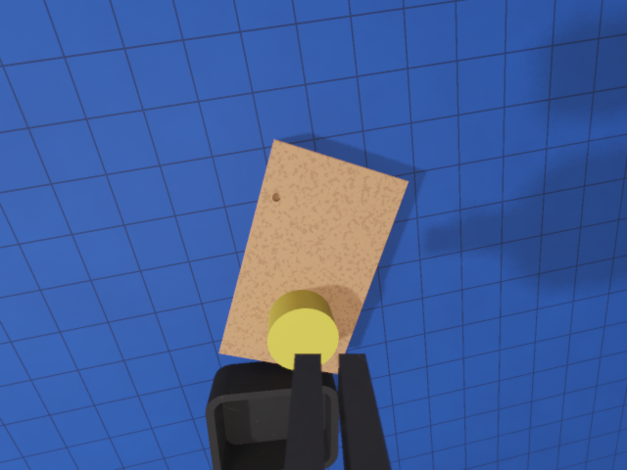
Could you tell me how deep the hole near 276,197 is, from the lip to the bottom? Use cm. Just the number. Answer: 0.4
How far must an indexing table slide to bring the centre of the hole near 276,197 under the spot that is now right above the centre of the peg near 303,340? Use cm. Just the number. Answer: 7.0
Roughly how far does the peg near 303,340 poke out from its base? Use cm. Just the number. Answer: 2.1
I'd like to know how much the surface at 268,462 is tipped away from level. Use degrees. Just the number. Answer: 90
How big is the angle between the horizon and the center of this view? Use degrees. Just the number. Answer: 73
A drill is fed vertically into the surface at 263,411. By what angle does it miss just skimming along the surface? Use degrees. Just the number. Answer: 90
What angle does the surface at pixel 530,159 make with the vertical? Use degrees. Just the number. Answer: 90
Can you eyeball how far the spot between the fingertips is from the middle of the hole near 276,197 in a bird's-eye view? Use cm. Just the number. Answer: 4.7
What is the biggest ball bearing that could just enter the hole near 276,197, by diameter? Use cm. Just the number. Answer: 0.4
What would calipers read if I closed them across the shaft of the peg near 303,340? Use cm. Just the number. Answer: 3.6
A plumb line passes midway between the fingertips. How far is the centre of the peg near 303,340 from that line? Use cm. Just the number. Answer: 2.5
